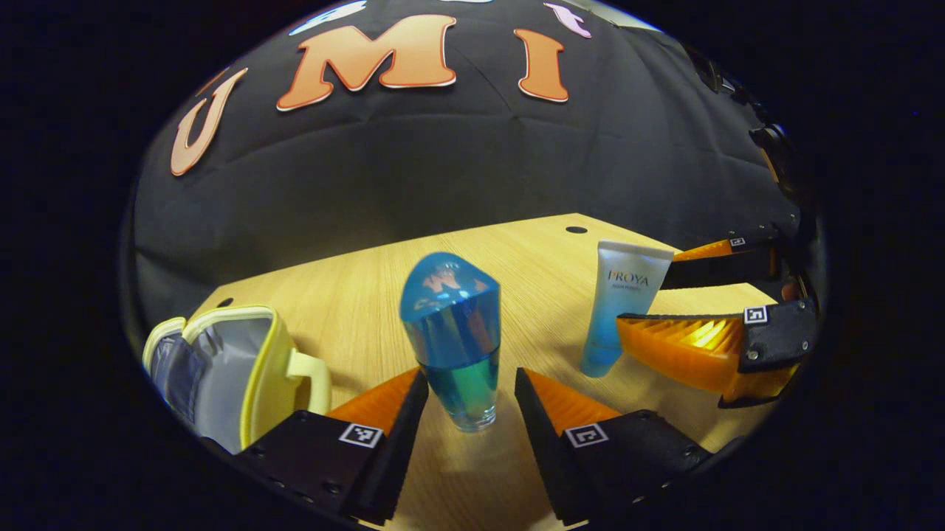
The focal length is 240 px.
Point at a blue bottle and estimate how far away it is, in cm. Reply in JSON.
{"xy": [451, 336], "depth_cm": 8.6}
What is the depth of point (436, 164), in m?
0.45
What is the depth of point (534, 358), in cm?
20.3
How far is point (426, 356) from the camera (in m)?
0.10
